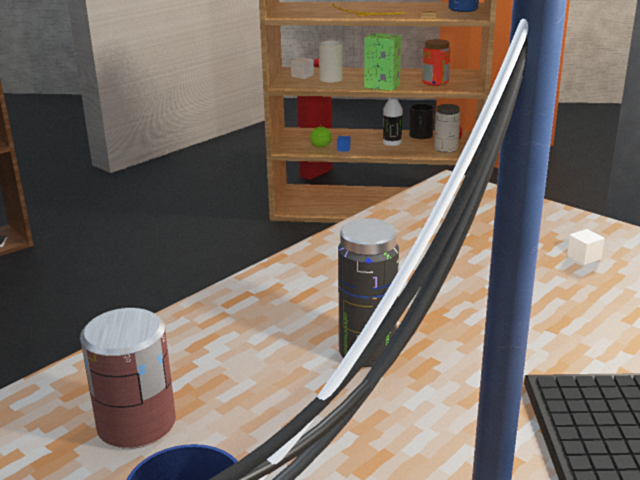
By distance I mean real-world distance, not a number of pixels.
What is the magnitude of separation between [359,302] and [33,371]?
4.515ft

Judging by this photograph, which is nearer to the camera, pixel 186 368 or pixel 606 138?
pixel 186 368

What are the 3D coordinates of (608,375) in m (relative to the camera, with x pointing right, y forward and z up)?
(0.286, 0.815, -0.134)

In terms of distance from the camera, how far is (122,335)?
72.0 centimetres

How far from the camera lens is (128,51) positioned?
2.97 meters

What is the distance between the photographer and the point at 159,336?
72.4 centimetres

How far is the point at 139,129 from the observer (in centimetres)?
310.9

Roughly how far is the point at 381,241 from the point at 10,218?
6.934 ft

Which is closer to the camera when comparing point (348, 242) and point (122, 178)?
point (348, 242)

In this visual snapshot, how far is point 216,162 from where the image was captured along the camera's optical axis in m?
3.16

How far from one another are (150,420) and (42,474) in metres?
0.10

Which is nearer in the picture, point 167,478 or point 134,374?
point 167,478

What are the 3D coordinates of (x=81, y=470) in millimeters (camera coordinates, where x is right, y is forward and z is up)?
(-211, 728, -204)

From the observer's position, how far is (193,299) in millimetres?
987

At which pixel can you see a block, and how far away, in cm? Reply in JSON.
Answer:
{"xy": [585, 246], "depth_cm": 103.7}

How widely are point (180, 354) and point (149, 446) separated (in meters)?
0.15

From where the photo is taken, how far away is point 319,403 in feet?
1.32

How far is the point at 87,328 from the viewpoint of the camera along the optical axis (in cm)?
73.1

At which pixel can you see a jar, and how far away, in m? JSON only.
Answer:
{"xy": [364, 277], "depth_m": 0.804}
